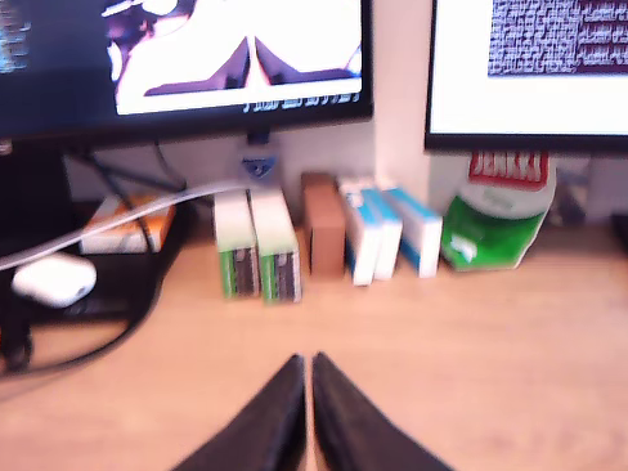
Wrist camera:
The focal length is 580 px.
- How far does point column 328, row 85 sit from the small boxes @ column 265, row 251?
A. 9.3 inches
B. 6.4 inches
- B
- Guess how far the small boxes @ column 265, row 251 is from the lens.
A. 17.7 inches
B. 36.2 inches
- A
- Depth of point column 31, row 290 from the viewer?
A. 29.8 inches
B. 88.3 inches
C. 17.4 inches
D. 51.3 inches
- C
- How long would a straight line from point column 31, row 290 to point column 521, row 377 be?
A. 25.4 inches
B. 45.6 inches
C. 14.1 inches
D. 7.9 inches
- C
